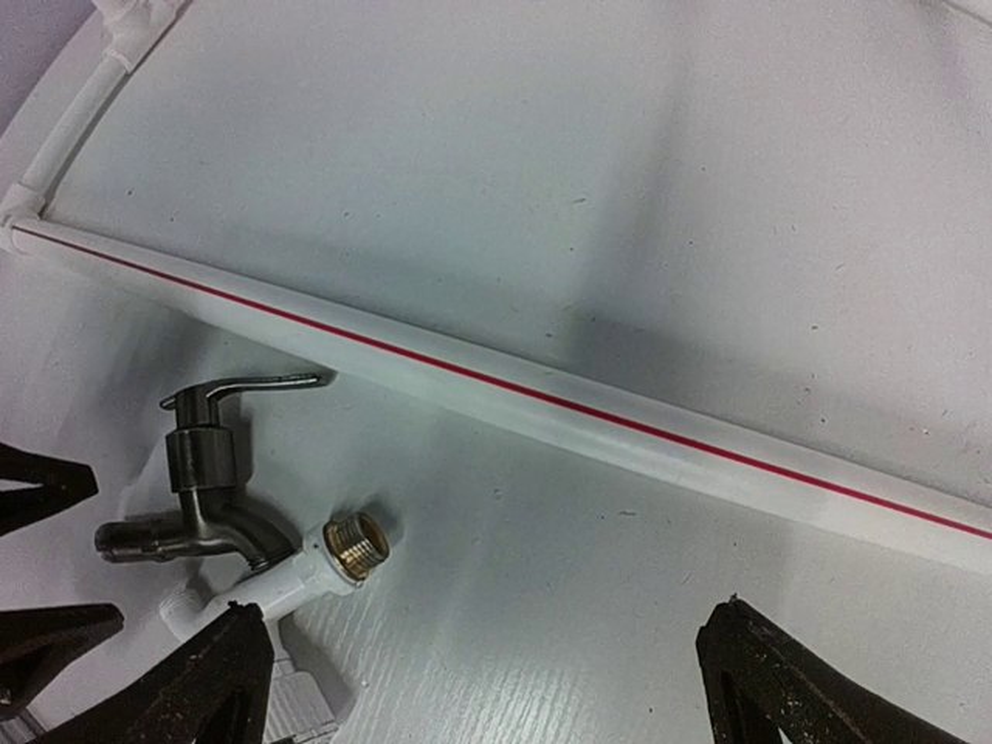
1. If you push the dark grey faucet sideways from its right side, as seen from the camera, does it move toward the gripper or away from the gripper?
Away from the gripper.
2. To slip past the dark grey faucet without contact, should the gripper travel along the left or right part of the frame?
Right.
